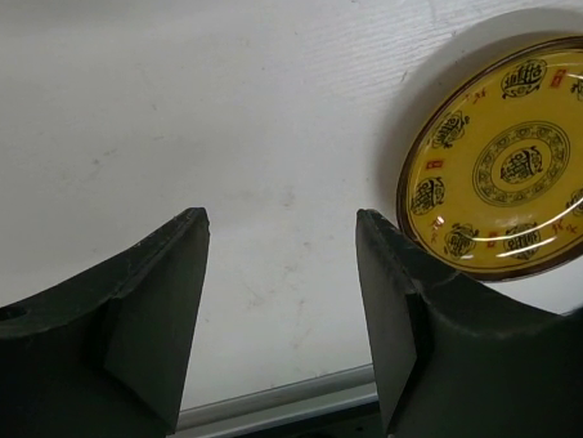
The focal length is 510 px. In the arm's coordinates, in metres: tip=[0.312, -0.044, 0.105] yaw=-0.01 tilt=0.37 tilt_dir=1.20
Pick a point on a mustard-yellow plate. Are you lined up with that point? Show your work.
Mustard-yellow plate: pixel (550, 147)
Going straight down, the gripper lands at: (257, 93)
Error right in the image ≈ 0.153 m
Error up in the image ≈ -0.040 m
Image right, in the arm's axes = (cos(yaw), sin(yaw)) = (cos(-0.01), sin(-0.01)) = (1.000, -0.010)
Image up, in the arm's axes = (-sin(yaw), cos(yaw)) = (0.010, 1.000)
Move = error right · image right + error up · image up = 0.153 · (1.000, -0.010) + (-0.040) · (0.010, 1.000) = (0.153, -0.042) m
Goal = tip + move = (0.312, -0.044) + (0.153, -0.042) = (0.465, -0.086) m
Length of the move = √(0.153² + (-0.042)²) = 0.159 m
Lined up (within 0.02 m)? 0.159 ≥ 0.02, so no
